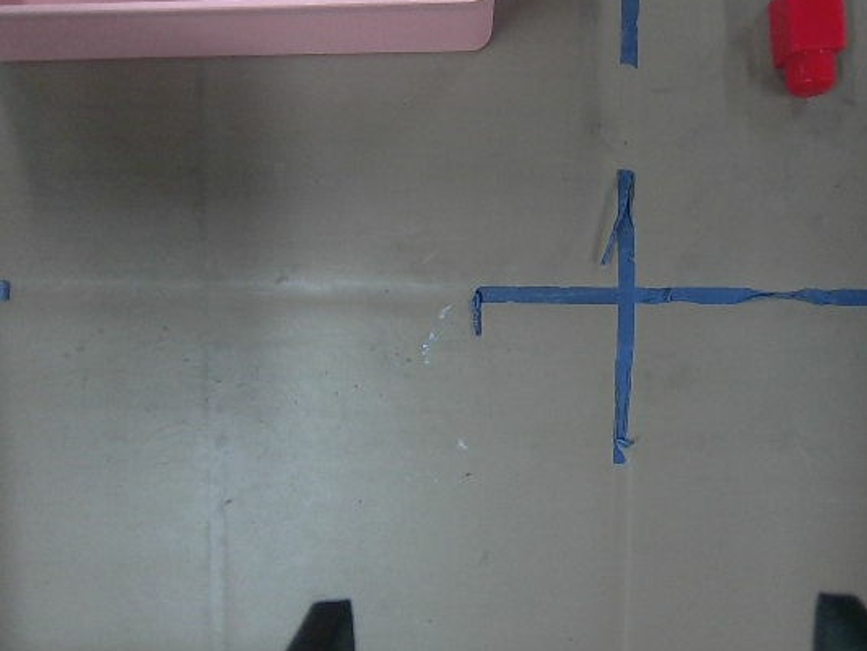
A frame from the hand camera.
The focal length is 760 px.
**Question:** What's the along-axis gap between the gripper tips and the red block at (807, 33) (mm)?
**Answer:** 269 millimetres

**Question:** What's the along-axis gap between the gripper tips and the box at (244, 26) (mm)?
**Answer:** 232 millimetres

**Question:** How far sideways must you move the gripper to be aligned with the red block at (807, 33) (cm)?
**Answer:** right by 13.8 centimetres

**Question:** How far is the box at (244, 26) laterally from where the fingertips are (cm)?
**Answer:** left by 15.2 centimetres

